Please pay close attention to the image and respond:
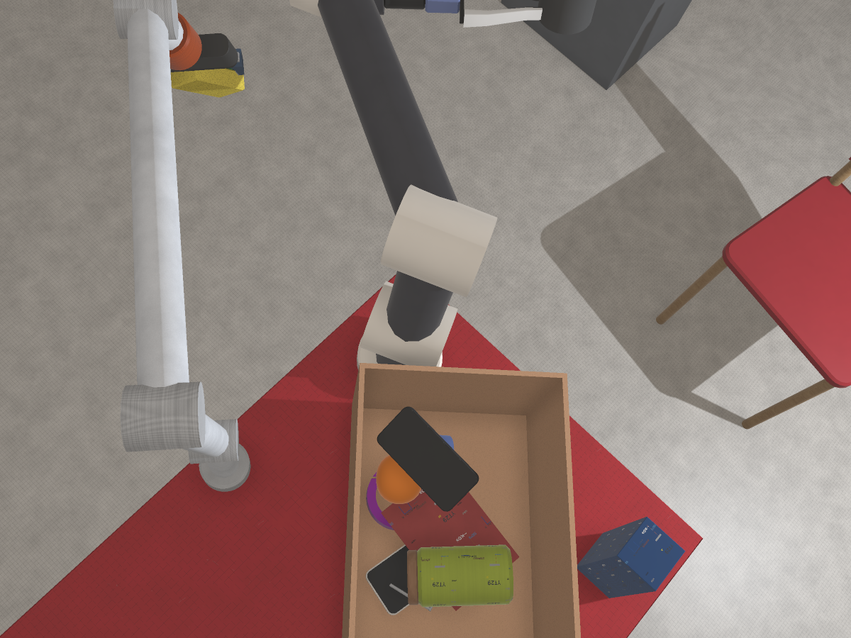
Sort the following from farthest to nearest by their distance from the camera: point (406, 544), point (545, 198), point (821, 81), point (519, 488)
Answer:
point (821, 81)
point (545, 198)
point (519, 488)
point (406, 544)

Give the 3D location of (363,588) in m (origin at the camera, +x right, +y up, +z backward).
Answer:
(-0.095, -0.410, -1.289)

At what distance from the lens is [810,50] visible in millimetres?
2940

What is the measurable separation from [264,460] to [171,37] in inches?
26.00

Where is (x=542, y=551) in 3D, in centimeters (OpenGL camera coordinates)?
(17.6, -35.0, -127.5)

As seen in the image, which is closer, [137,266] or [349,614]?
[137,266]

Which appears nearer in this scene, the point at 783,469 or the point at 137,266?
the point at 137,266

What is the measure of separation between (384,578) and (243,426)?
327mm

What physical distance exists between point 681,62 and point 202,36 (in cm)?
215.1

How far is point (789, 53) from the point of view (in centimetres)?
292.3

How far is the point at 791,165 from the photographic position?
2753mm

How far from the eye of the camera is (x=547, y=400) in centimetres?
129.1

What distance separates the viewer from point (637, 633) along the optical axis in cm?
216.1

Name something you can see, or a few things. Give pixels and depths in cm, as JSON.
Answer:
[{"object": "sponge", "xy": [208, 81], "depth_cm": 121.4}, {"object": "box", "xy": [630, 559], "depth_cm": 116.6}]

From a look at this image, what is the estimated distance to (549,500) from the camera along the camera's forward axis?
1.252 m

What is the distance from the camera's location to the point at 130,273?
232.8 cm

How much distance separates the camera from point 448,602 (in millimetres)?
1201

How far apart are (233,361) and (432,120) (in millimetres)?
977
